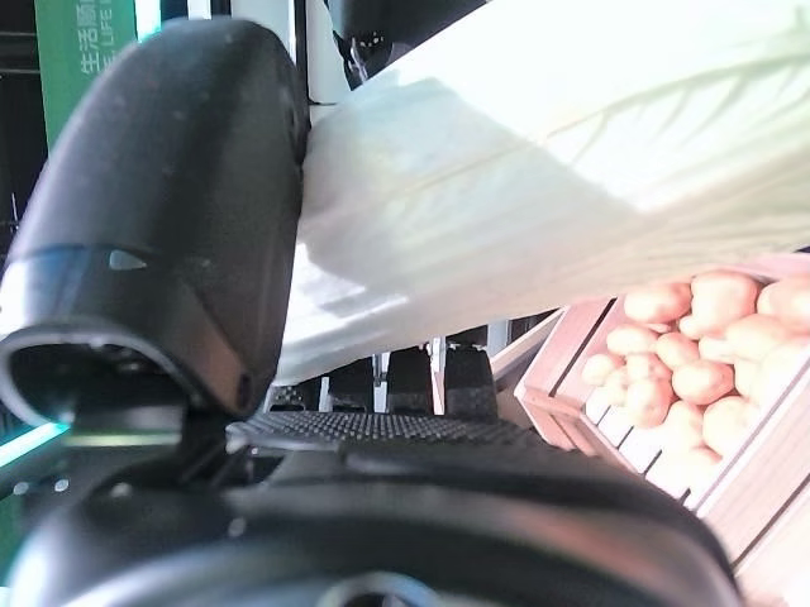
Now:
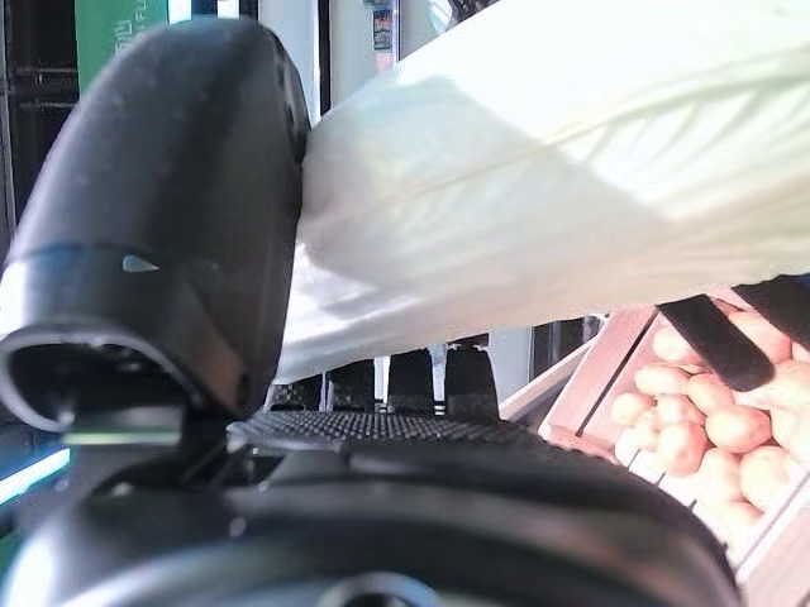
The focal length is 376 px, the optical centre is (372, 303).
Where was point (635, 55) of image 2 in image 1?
out of view
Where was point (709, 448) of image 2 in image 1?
[674, 401]
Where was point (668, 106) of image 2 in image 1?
moved
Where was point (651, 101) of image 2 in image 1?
moved
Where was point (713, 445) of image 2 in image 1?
[678, 398]
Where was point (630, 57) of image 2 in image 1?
out of view
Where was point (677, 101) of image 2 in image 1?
moved
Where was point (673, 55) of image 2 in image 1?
out of view
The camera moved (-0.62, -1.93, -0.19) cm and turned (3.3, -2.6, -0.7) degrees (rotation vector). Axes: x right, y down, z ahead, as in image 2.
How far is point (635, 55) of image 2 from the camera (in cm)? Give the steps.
Match in image 1: out of view, so can't triangulate
Depth by eye ≈ 6.5 cm
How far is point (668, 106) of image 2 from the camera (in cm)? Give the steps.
Match in image 1: it moved, so can't triangulate
Depth by eye ≈ 6.4 cm
